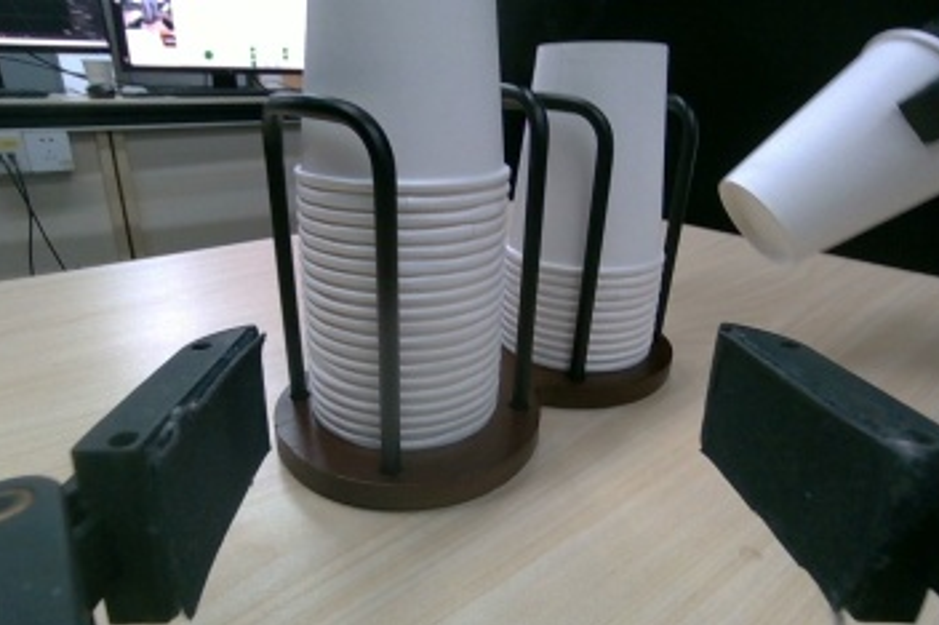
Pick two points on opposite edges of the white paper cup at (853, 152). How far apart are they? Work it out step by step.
Physical size ≈ 6.6 cm
Edges: (823, 89), (884, 216)
Apparent size = √((884 - 823)² + (216 - 89)²) = 141 px
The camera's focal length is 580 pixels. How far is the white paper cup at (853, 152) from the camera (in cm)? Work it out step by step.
Distance from the camera = focal length × physical size / apparent size = 580 × 6.6 / 141 = 27.1 cm
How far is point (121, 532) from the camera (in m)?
0.065
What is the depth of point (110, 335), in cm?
32.5
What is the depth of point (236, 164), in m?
1.586
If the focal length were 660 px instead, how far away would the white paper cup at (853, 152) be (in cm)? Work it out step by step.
Distance from the camera = focal length × physical size / apparent size = 660 × 6.6 / 141 = 30.9 cm
